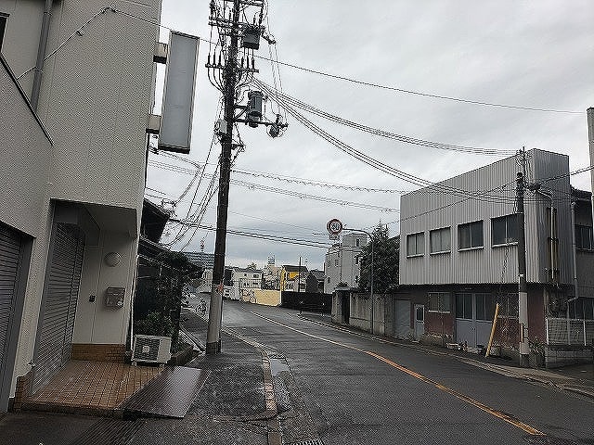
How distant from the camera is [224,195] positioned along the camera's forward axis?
17.6 metres

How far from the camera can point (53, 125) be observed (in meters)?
8.30

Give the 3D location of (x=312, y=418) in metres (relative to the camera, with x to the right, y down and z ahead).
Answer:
(0.26, 3.36, 8.58)

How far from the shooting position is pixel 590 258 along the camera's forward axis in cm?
2103

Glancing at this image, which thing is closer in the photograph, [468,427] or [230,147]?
[468,427]

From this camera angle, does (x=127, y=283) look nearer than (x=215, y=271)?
Yes

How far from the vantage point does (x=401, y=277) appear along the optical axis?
29094mm

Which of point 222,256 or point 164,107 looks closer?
point 164,107

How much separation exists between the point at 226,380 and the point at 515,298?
46.2 feet

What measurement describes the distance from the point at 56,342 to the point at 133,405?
2693mm

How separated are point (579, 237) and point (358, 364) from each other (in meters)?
12.3

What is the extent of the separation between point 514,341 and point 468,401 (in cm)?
1142

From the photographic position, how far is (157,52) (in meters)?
10.1

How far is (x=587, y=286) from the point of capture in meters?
20.7

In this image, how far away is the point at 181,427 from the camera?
731 centimetres

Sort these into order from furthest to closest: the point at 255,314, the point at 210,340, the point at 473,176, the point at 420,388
the point at 255,314
the point at 473,176
the point at 210,340
the point at 420,388

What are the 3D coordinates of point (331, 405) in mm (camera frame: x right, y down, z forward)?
(660, 3474, 9484)

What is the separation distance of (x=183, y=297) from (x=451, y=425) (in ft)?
36.8

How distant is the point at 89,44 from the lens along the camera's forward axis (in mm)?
8781

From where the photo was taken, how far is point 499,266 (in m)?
21.4

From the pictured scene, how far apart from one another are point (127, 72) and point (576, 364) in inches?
725

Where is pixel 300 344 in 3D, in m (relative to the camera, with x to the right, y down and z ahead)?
(0.14, 5.08, 20.84)

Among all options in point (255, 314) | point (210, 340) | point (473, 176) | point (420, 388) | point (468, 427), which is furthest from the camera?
point (255, 314)
